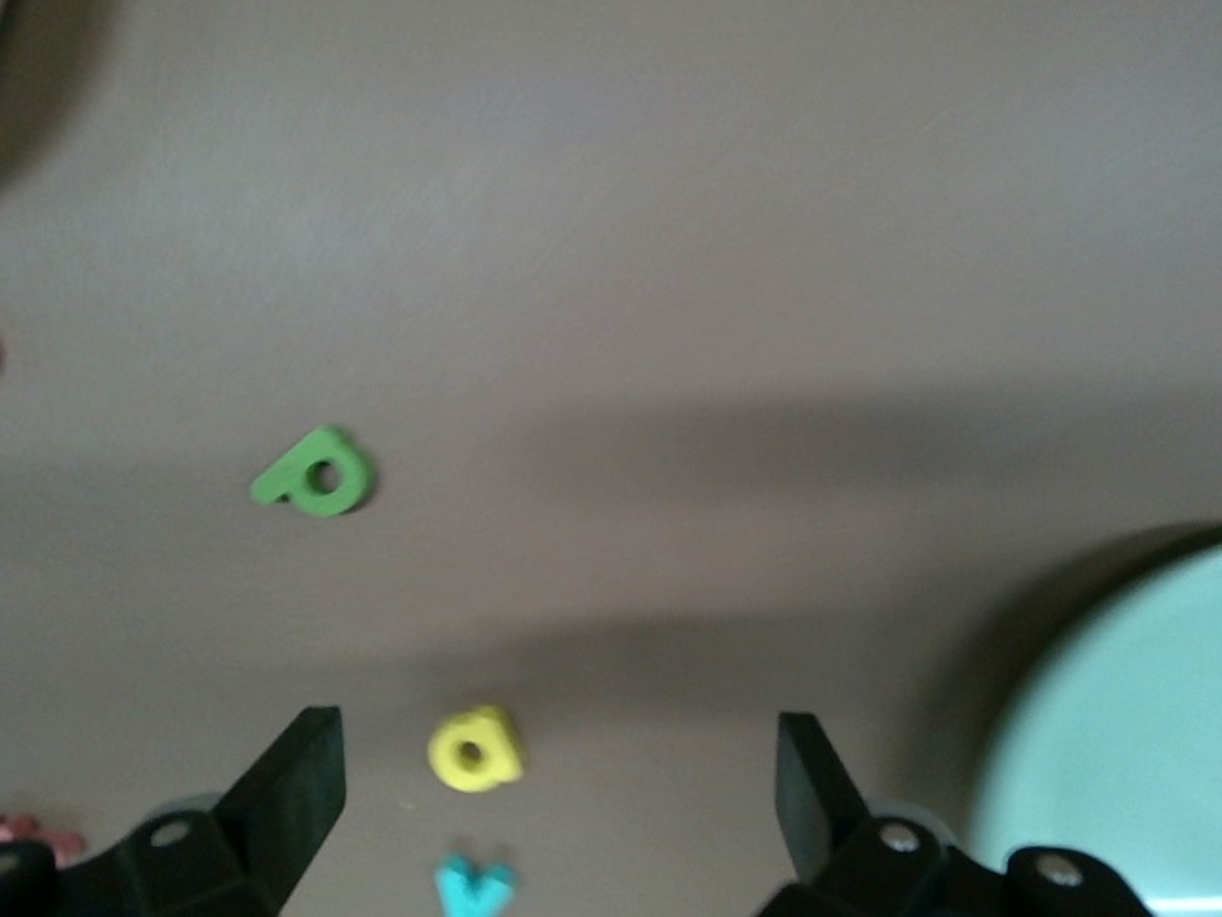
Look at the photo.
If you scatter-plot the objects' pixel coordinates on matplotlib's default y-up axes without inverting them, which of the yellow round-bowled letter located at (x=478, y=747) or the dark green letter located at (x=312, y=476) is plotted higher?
the yellow round-bowled letter

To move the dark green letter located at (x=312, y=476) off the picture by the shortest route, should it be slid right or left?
left

